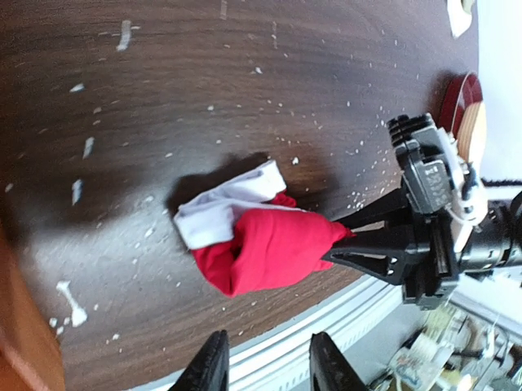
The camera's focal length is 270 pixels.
* **lateral move to align with the red fabric at pixel [278, 246]:** 3 mm right
* **the red fabric at pixel [278, 246] offset from the gripper tips along pointing direction:** 66 mm
